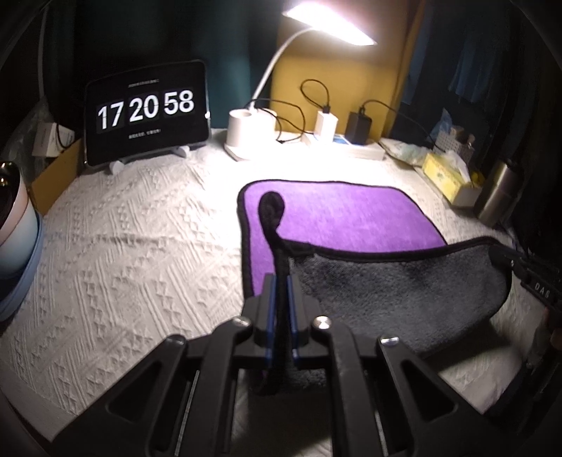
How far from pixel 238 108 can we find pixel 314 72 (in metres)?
0.18

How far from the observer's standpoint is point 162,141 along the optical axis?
0.33m

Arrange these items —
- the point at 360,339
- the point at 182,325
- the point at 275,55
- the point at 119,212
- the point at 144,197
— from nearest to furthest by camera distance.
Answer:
the point at 360,339 → the point at 182,325 → the point at 119,212 → the point at 144,197 → the point at 275,55

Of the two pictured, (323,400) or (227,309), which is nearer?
(323,400)

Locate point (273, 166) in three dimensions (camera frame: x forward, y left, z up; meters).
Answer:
(0.358, 0.010, 0.104)

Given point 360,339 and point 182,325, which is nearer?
point 360,339

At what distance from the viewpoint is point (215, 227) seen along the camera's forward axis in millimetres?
240

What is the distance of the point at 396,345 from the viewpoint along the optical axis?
0.199 feet

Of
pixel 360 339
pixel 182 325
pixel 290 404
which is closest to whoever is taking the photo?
pixel 360 339

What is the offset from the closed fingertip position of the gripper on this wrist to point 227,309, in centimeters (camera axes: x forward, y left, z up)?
(4.4, 4.5, -3.6)

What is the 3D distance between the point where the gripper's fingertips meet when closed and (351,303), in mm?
54

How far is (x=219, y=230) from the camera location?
238 mm

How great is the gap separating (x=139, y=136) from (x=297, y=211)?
0.32 m

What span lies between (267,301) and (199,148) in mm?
372

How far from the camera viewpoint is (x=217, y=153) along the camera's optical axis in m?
0.37

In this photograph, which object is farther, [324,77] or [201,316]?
[324,77]

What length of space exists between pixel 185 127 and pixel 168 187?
0.476 feet

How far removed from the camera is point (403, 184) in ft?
1.28

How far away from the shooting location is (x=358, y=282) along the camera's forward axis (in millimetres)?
153

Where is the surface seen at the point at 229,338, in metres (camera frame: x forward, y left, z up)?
(0.068, 0.018, -0.039)

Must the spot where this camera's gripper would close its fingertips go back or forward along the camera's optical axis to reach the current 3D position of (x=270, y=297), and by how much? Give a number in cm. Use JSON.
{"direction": "back", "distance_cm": 3.6}

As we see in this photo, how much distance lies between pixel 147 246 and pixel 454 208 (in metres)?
0.56

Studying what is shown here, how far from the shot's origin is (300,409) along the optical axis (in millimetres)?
119

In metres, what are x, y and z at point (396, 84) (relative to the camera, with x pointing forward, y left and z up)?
(0.356, -0.263, 0.324)

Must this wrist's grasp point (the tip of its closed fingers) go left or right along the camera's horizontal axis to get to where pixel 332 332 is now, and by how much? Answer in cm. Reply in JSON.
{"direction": "right", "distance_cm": 2.0}

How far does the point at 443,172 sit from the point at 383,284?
0.35m

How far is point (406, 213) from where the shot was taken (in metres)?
0.31
